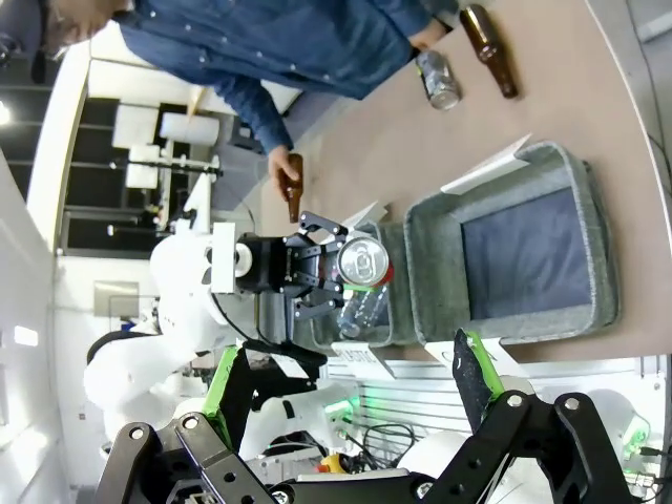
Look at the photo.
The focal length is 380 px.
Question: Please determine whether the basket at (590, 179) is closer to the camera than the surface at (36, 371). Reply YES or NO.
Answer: YES

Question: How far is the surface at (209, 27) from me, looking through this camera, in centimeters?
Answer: It's 67.6 centimeters away.

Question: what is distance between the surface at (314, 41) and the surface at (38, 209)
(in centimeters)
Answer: ~528.3 centimeters

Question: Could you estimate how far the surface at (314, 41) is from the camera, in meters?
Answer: The depth is 0.741 meters.

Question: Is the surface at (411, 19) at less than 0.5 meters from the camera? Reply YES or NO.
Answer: NO

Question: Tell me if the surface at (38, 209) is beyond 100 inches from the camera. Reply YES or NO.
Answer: YES

